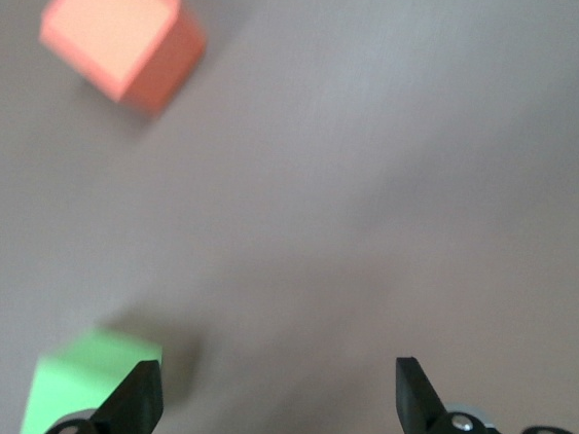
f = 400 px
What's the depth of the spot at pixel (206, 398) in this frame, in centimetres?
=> 30.4 centimetres
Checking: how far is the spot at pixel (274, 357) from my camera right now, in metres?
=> 0.298 metres
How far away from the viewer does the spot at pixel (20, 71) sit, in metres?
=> 0.300 metres
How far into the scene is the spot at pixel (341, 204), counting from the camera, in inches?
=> 11.3 inches
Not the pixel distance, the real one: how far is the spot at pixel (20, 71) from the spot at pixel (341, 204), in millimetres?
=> 256 millimetres
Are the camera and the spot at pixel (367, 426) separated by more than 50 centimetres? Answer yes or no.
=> no
